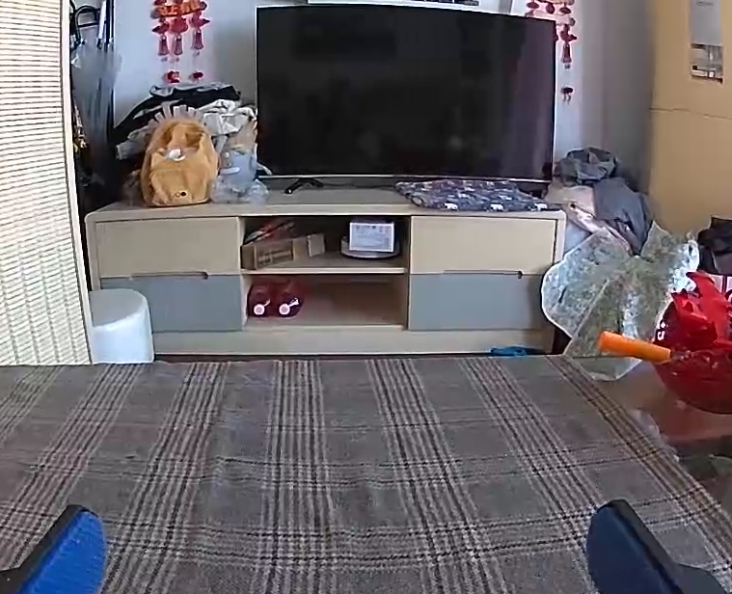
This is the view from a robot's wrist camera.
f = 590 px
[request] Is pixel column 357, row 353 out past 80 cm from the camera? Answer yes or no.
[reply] Yes.
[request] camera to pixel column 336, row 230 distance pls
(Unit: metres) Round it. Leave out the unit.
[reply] 1.89
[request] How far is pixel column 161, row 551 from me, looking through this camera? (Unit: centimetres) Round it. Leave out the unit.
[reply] 40
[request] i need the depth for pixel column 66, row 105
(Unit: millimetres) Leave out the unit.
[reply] 1167
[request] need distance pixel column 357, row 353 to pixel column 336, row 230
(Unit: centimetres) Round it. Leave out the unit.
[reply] 40
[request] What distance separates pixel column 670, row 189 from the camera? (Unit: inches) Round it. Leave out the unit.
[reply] 74
